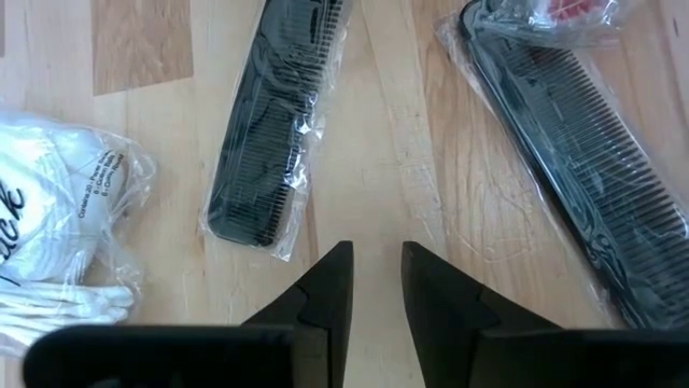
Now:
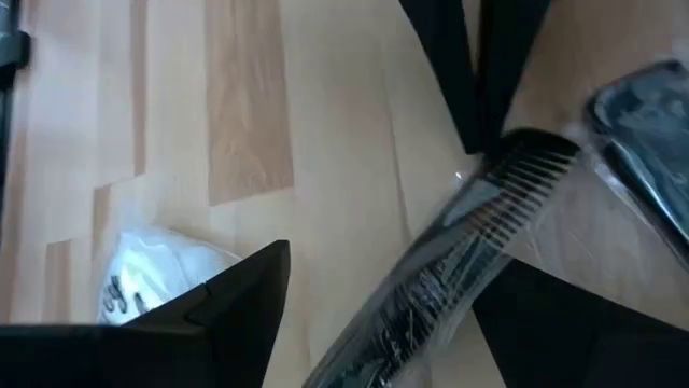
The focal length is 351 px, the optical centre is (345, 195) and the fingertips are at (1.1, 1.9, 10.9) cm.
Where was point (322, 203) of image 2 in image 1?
[223, 94]
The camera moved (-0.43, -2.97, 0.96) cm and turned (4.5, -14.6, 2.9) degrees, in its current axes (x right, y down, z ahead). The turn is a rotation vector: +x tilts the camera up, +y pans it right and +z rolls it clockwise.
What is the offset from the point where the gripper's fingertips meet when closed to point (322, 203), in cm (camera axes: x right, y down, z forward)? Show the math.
In image 1: (223, 94)
Lens distortion: small
Corrected for the turn = (223, 94) rotated by (-4.5, 14.6, -2.9) degrees = (314, 132)
Disparity in y = 132 - 203 = -71 px
Pixels from centre = 132 - 195 = -63 px
Depth = (focal length * move down - pixels from centre * move ahead) / disparity = (351 * (-2.97) - (-63) * 0.96) / (-71) = (-1042.47 - (-60.48)) / (-71) = -981.99 / (-71) = 13.8 cm
Right of the camera = (x - centre x) * depth / focal length = (322 - 345) * 13.8 / 351 = -0.9 cm
Down from the camera = (y - centre y) * depth / focal length = (203 - 195) * 13.8 / 351 = 0.3 cm
Offset = (right, down, depth) - fingertips = (-0.9, 0.3, 13.8) - (1.1, 1.9, 10.9) = (-2.0, -1.6, 2.9) cm
If I closed now, would that point be between the fingertips? no
